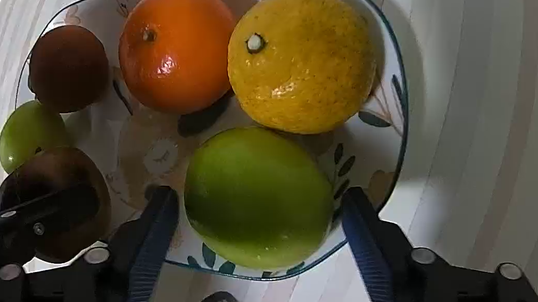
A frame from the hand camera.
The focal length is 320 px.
Is the green fruit small enough across to fit a 0.03m opening?
A: No
B: Yes

A

